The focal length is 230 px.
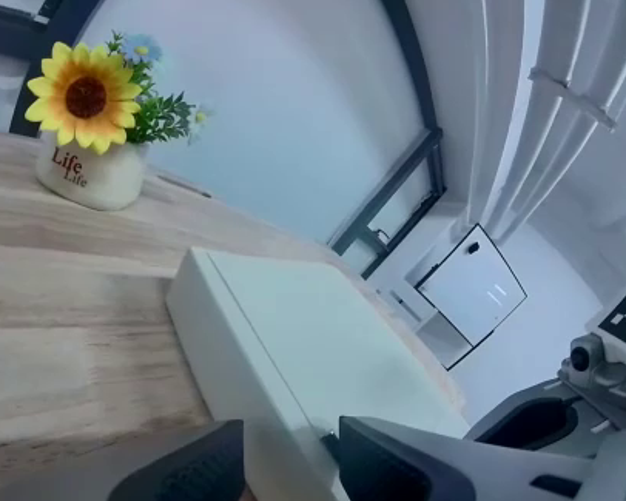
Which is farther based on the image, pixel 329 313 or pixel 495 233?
pixel 495 233

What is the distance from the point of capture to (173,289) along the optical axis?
153mm

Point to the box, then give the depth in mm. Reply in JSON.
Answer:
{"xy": [315, 342], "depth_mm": 133}

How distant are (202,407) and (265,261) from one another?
0.111 metres

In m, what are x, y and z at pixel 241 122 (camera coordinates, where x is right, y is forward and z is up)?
(-0.244, 0.788, 0.466)

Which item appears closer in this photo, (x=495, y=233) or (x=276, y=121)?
(x=276, y=121)

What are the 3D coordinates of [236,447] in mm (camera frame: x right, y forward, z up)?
(-31, 68, -79)

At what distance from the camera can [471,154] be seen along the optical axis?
142.6 cm

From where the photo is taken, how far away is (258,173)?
0.967 meters

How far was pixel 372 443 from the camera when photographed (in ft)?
0.200

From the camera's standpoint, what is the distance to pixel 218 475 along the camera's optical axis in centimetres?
5.3

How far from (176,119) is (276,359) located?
0.248 m

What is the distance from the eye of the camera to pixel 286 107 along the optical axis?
857 millimetres

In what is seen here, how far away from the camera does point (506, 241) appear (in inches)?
94.99

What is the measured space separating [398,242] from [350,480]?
2.449 meters

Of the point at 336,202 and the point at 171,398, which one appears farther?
the point at 336,202

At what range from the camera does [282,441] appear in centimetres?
8.0

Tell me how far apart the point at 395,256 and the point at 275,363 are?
2.405 meters
